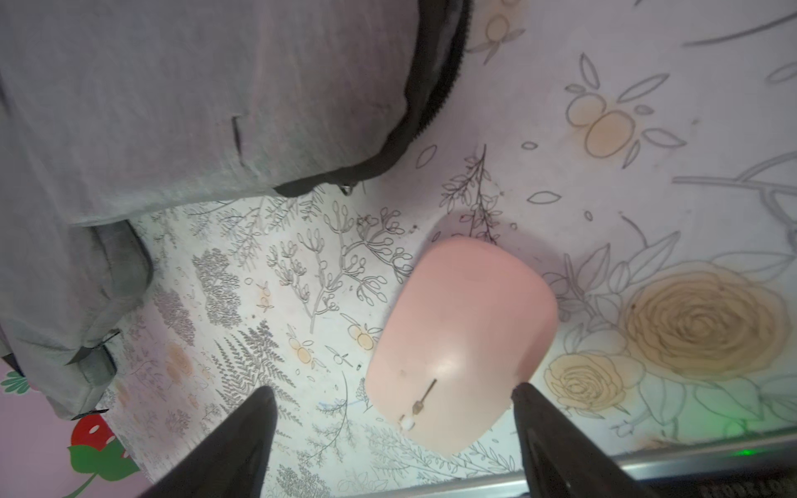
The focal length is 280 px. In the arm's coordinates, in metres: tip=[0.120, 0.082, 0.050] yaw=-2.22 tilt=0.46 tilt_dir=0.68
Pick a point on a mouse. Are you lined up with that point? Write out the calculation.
Mouse: at (461, 345)
Going straight down, the gripper lands at: (422, 358)
Error right in the picture ≈ 0.015 m
Error up in the picture ≈ 0.010 m
Picture right, in the arm's axes = (cos(yaw), sin(yaw)) = (cos(-2.22), sin(-2.22)) = (-0.605, -0.797)
Picture up, in the arm's axes = (-sin(yaw), cos(yaw)) = (0.797, -0.605)
Move = error right * picture right + error up * picture up = 0.015 * (-0.605, -0.797) + 0.010 * (0.797, -0.605) = (-0.001, -0.018) m
Goal = tip + move = (0.120, 0.082) + (-0.001, -0.018) = (0.119, 0.064) m
Length of the move = sqrt((-0.001)^2 + (-0.018)^2) = 0.018 m
Lined up (within 0.02 m)? 0.018 < 0.02, so yes
